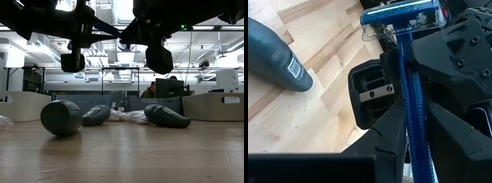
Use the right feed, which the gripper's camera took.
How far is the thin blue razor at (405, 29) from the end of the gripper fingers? approx. 4.1 cm
